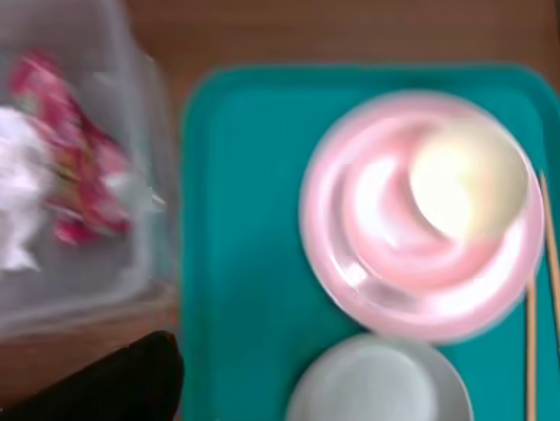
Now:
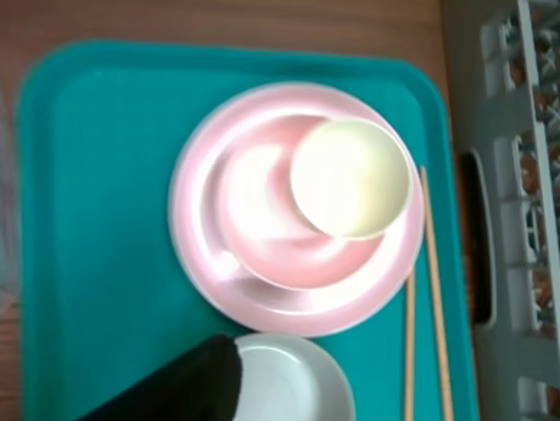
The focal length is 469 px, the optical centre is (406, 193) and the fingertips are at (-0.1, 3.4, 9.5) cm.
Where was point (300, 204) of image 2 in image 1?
[422, 206]
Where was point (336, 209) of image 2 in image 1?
[456, 211]
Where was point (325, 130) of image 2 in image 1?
[444, 135]
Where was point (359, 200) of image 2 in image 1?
[478, 203]
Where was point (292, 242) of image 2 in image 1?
[414, 246]
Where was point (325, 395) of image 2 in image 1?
[442, 402]
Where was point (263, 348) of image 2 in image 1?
[384, 353]
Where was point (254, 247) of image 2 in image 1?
[378, 252]
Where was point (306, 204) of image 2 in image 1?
[427, 207]
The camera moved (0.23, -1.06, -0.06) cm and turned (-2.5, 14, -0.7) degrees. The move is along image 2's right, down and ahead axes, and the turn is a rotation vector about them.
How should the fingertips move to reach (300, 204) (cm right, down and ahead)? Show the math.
Same point in image 1: (422, 206)
Lens distortion: small
Without the rotation = (422, 206) rotated by (2.5, -14, 0.7) degrees = (306, 185)
Disparity in y = 185 - 204 = -19 px
Pixels from centre = 185 - 193 = -8 px
Depth = (focal length × move down - pixels from centre × move ahead) / disparity = (469 × (-1.06) - (-8) × (-0.06)) / (-19) = (-497.14 - 0.48) / (-19) = -497.62 / (-19) = 26.2 cm
Right of the camera = (x - centre x) × depth / focal length = (300 - 406) × 26.2 / 469 = -5.9 cm
Down from the camera = (y - centre y) × depth / focal length = (204 - 193) × 26.2 / 469 = 0.6 cm
Offset = (right, down, depth) - fingertips = (-5.9, 0.6, 26.2) - (-0.1, 3.4, 9.5) = (-5.8, -2.8, 16.7) cm
If I closed now, would that point be between the fingertips? no
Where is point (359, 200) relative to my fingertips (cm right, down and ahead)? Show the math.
Same point in image 1: (478, 203)
Lens distortion: small
Without the rotation = (478, 203) rotated by (2.5, -14, 0.7) degrees = (363, 183)
Disparity in y = 183 - 200 = -17 px
Pixels from centre = 183 - 193 = -10 px
Depth = (focal length × move down - pixels from centre × move ahead) / disparity = (469 × (-1.06) - (-10) × (-0.06)) / (-17) = (-497.14 - 0.6) / (-17) = -497.74 / (-17) = 29.3 cm
Right of the camera = (x - centre x) × depth / focal length = (359 - 406) × 29.3 / 469 = -2.9 cm
Down from the camera = (y - centre y) × depth / focal length = (200 - 193) × 29.3 / 469 = 0.4 cm
Offset = (right, down, depth) - fingertips = (-2.9, 0.4, 29.3) - (-0.1, 3.4, 9.5) = (-2.8, -3.0, 19.8) cm
If I closed now, would that point be between the fingertips? no
